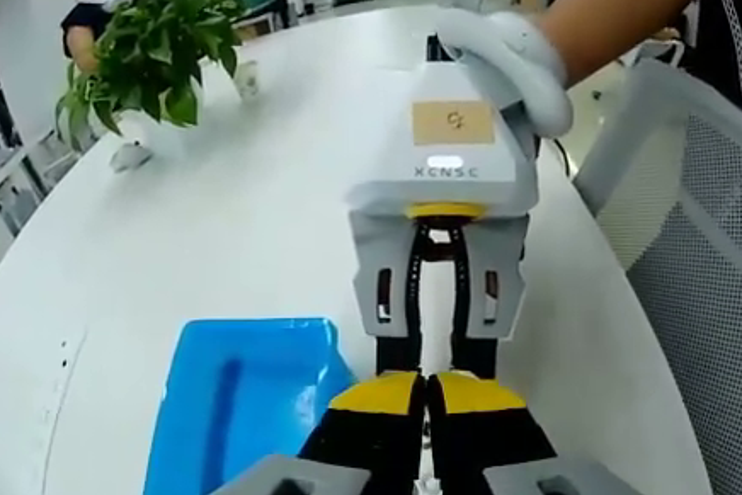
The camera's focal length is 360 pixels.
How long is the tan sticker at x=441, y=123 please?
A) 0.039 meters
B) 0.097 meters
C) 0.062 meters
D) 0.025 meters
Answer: D) 0.025 meters
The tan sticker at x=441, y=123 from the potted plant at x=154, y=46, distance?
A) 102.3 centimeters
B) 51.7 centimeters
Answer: B) 51.7 centimeters
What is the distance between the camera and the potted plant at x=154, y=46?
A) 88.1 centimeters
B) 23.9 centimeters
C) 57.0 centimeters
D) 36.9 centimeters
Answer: D) 36.9 centimeters
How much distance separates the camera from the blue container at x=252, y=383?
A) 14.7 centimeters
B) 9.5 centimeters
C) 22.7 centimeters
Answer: C) 22.7 centimeters
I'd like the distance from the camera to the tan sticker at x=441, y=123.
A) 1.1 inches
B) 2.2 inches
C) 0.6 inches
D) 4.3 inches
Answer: D) 4.3 inches
